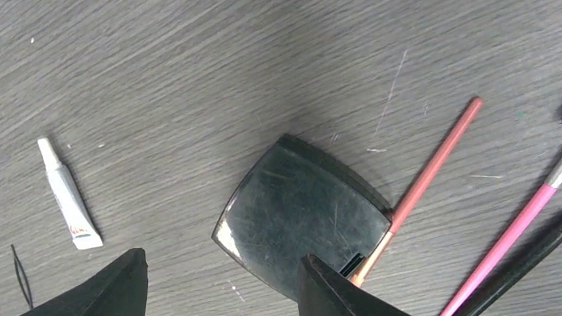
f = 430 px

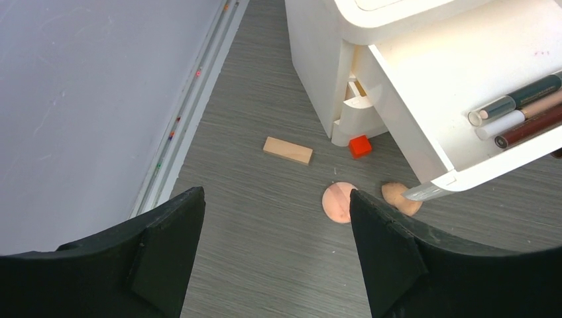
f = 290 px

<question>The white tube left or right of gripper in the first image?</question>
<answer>Left.</answer>
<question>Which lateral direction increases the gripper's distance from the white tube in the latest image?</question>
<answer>Left.</answer>
